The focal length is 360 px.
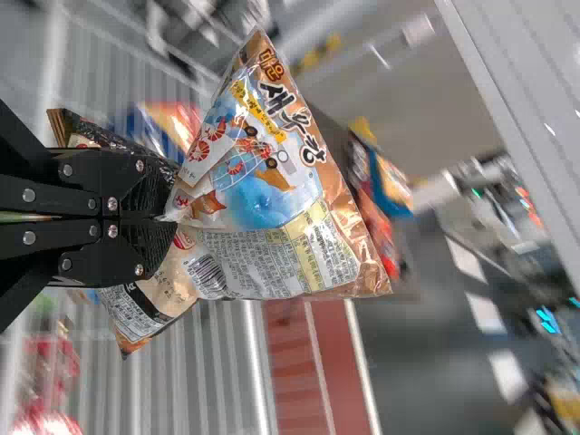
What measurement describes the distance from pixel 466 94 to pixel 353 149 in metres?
0.619

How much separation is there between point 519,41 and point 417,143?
1.596 metres

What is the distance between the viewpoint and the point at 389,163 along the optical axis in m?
1.503

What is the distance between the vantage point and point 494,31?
33.8 cm

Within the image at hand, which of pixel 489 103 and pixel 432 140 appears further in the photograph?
pixel 432 140

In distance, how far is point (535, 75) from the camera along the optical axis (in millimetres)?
306

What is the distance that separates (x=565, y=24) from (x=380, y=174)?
113.1 cm

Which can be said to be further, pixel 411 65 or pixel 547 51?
pixel 411 65

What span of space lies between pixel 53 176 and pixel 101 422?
2.059ft

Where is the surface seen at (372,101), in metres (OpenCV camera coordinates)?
(0.375, -0.547, 1.713)

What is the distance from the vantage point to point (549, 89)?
29.7 cm

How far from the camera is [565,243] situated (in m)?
0.267

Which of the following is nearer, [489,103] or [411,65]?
[489,103]

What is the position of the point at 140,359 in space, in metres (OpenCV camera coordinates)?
(-0.266, 0.250, 0.613)

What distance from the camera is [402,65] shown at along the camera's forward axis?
163.1cm

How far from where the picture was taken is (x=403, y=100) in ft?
5.327

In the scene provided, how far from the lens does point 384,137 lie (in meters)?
1.776
